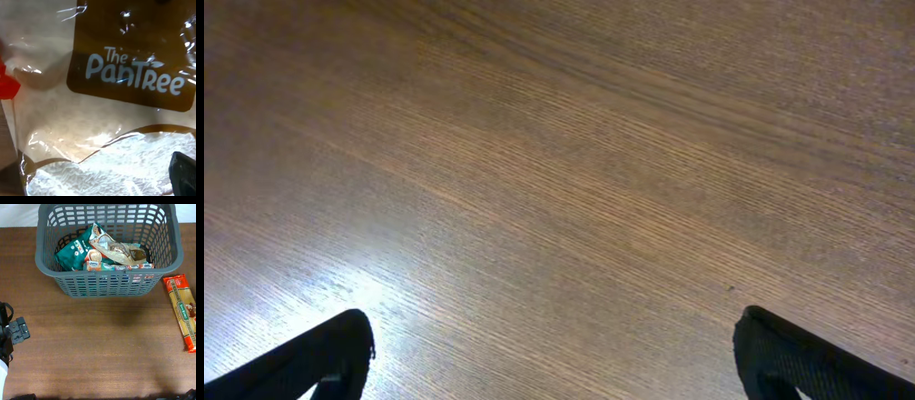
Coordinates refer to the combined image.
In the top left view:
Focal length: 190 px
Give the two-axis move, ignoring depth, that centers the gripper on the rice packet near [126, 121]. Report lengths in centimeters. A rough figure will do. right: 3 centimetres; up: 1 centimetre
